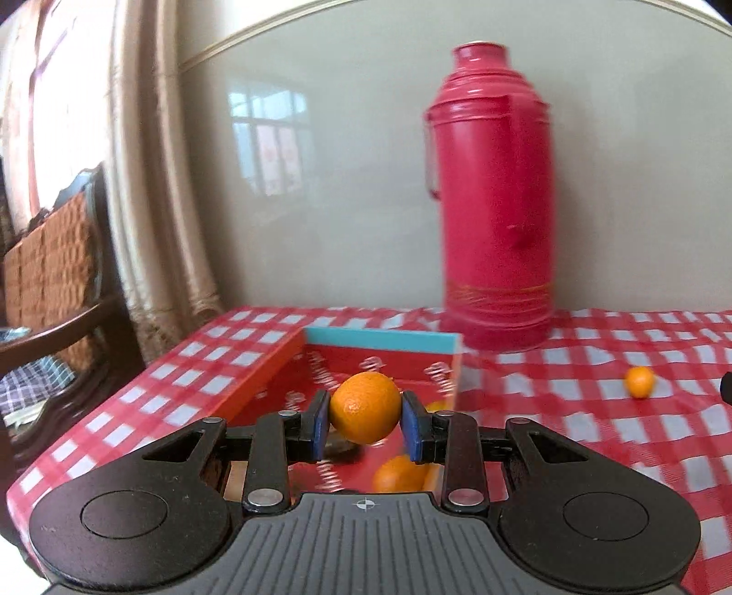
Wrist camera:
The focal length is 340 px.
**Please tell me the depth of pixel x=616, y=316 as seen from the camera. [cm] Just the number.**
39.7

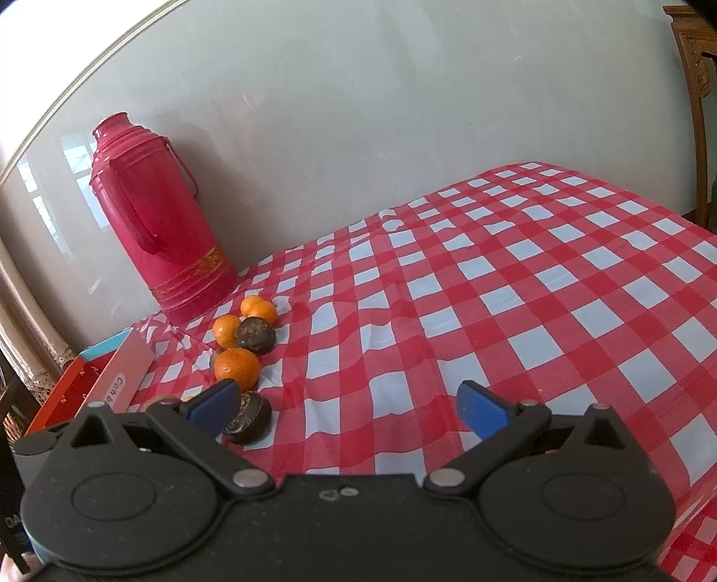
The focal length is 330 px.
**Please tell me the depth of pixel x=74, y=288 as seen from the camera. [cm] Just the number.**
61.2

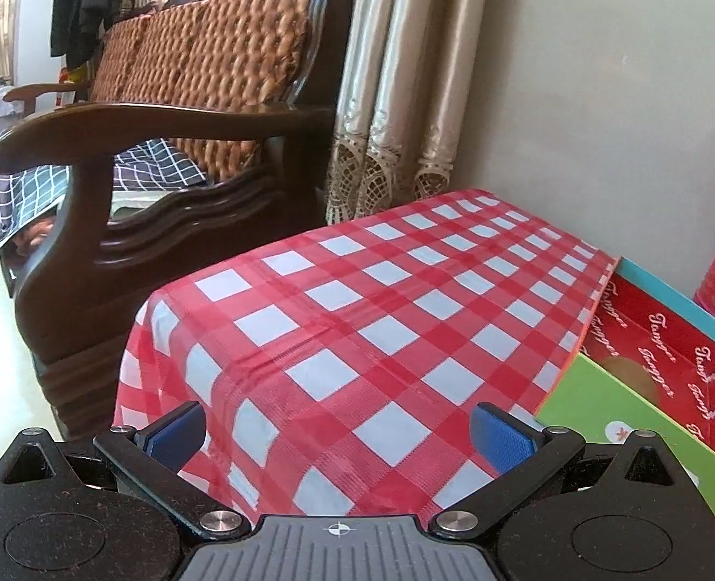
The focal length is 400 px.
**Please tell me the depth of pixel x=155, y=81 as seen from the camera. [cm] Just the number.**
99.9

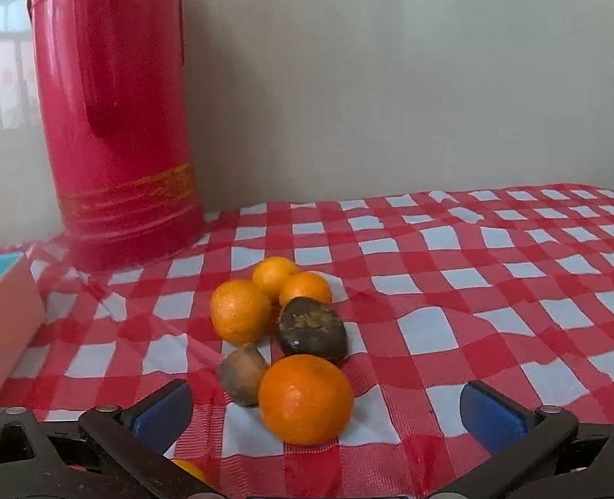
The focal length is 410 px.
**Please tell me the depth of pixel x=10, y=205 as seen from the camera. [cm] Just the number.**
45.6

